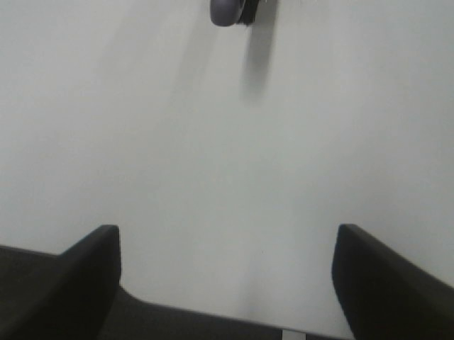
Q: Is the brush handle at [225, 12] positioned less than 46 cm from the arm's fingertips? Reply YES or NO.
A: YES
